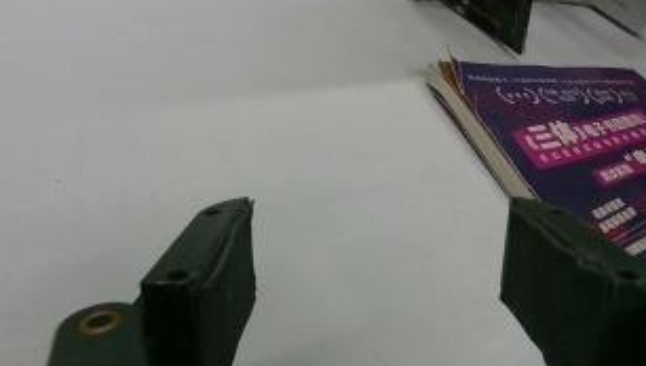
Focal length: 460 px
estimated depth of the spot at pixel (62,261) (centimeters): 14.4
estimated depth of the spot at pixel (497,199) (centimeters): 21.3
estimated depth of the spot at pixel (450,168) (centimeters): 22.0
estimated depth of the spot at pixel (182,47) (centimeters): 23.4
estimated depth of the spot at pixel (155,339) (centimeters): 6.9
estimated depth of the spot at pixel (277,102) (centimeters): 22.3
